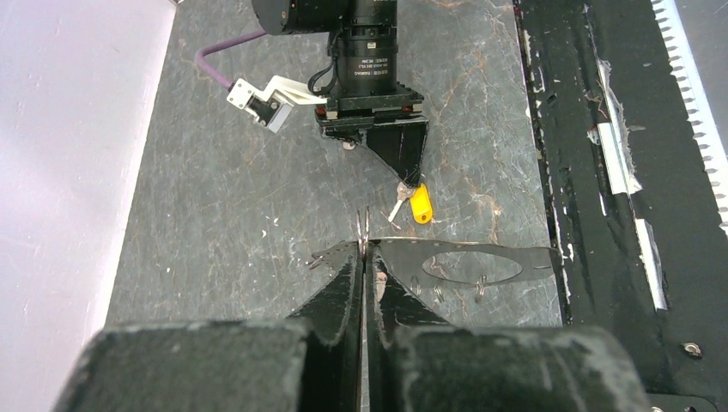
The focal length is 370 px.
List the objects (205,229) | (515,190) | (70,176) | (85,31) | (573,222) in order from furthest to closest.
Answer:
1. (85,31)
2. (70,176)
3. (205,229)
4. (515,190)
5. (573,222)

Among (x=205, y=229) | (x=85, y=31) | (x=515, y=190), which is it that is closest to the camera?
(x=515, y=190)

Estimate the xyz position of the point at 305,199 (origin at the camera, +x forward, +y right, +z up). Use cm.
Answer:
(48.8, -8.5, 1.0)

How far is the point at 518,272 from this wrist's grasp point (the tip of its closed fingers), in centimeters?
23.1

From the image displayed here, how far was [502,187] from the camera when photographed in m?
0.368

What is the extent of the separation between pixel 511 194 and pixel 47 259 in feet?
2.333

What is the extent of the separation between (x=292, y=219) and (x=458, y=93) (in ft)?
0.847

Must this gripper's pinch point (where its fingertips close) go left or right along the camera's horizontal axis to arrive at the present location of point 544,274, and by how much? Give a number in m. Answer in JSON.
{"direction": "right", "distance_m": 0.154}

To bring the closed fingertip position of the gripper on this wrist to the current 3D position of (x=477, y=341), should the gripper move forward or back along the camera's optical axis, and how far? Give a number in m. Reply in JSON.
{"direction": "back", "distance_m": 0.117}

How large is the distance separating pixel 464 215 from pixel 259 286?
0.914ft

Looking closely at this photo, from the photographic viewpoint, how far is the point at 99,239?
66.6 centimetres

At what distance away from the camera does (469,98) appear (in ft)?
1.362

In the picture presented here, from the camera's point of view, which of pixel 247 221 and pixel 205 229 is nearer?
pixel 247 221

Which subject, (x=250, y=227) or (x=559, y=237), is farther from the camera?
(x=250, y=227)

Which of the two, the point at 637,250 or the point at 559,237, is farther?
the point at 559,237

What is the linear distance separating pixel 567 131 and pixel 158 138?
70.7cm

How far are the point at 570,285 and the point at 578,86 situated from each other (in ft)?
0.634

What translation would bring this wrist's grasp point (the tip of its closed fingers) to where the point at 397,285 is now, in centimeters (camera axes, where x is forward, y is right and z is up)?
(-4.6, 0.9, -0.3)

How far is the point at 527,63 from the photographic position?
0.393 m

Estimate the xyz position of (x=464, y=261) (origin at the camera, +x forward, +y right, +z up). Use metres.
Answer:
(0.366, 0.093, -0.054)

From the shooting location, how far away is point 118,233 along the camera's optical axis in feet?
2.246

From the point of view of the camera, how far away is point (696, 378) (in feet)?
0.846

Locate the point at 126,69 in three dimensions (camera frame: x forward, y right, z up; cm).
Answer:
(76.0, -50.4, 28.4)

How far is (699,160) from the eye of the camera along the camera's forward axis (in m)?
0.295

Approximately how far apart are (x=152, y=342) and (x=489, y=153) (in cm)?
38.6

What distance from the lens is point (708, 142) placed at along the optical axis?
29.6 cm

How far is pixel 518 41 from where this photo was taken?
406 mm
